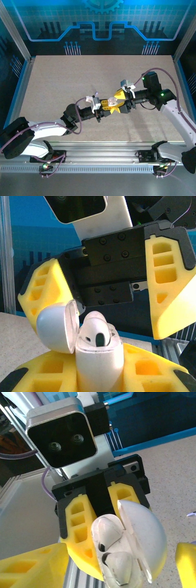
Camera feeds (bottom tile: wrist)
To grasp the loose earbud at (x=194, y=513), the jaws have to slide right.
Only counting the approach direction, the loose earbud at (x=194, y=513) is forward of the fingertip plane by 0.268 m.
